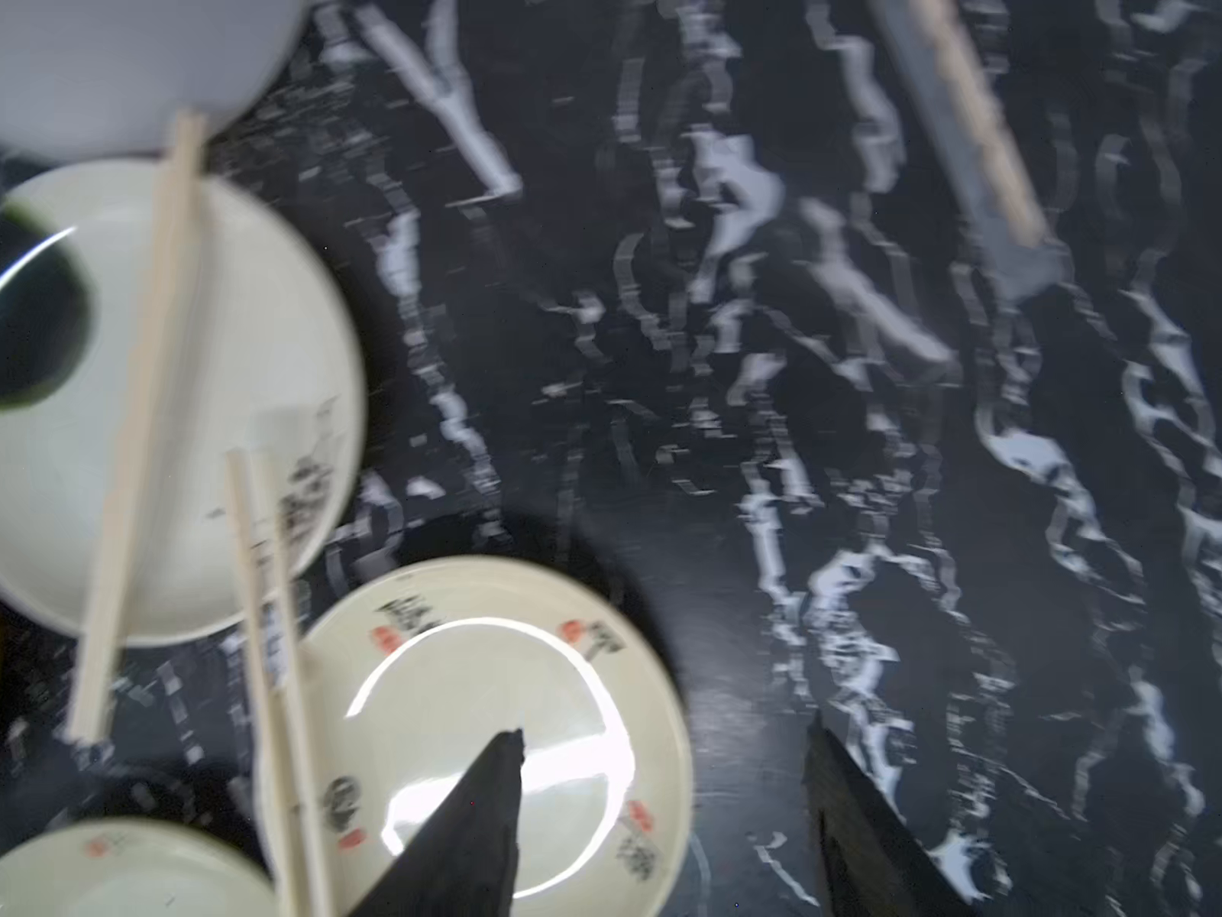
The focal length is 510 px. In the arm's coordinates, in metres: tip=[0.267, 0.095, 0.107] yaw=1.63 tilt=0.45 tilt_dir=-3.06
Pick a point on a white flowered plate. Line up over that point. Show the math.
White flowered plate: at (468, 647)
Where the gripper would land: (686, 605)
Offset right in the picture ≈ -0.080 m
Offset up in the picture ≈ -0.014 m
Picture right, in the arm's axes = (cos(yaw), sin(yaw)) = (cos(1.63), sin(1.63)) = (-0.059, 0.998)
Picture up, in the arm's axes = (-sin(yaw), cos(yaw)) = (-0.998, -0.059)
Move = offset right × picture right + offset up × picture up = -0.080 × (-0.059, 0.998) + (-0.014) × (-0.998, -0.059) = (0.019, -0.079) m
Goal = tip + move = (0.267, 0.095) + (0.019, -0.079) = (0.286, 0.016) m
Distance to move = √(0.019² + (-0.079)²) = 0.081 m
Already lined up (within 0.02 m)? 0.081 ≥ 0.02, so no
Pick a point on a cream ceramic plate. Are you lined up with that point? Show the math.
Cream ceramic plate: at (269, 371)
Where the gripper would land: (686, 605)
Offset right in the picture ≈ -0.149 m
Offset up in the picture ≈ 0.079 m
Picture right, in the arm's axes = (cos(yaw), sin(yaw)) = (cos(1.63), sin(1.63)) = (-0.059, 0.998)
Picture up, in the arm's axes = (-sin(yaw), cos(yaw)) = (-0.998, -0.059)
Move = offset right × picture right + offset up × picture up = -0.149 × (-0.059, 0.998) + 0.079 × (-0.998, -0.059) = (-0.070, -0.153) m
Goal = tip + move = (0.267, 0.095) + (-0.070, -0.153) = (0.197, -0.058) m
Distance to move = √((-0.070)² + (-0.153)²) = 0.168 m
Lined up (within 0.02 m)? 0.168 ≥ 0.02, so no
